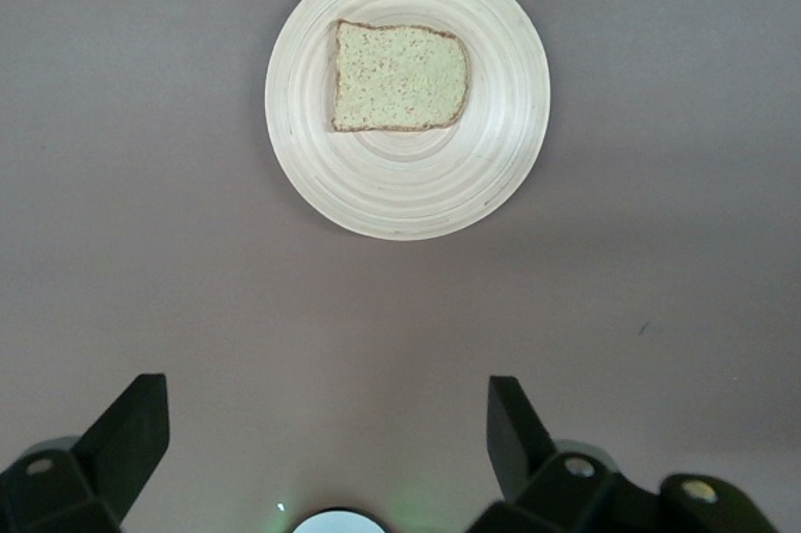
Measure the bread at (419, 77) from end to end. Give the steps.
True span ≈ 14.1 cm
Edge pixels: (335, 75), (467, 79)
Apparent span = √((467 - 335)² + (79 - 75)²) = 132 px
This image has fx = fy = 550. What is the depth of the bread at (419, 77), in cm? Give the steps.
Distance = focal length × true span / apparent span = 550 × 14.1 / 132 = 58.8 cm
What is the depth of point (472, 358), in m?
0.675
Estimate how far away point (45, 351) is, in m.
0.677
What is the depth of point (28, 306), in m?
0.665
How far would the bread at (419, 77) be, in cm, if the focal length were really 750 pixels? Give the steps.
Distance = focal length × true span / apparent span = 750 × 14.1 / 132 = 80.1 cm
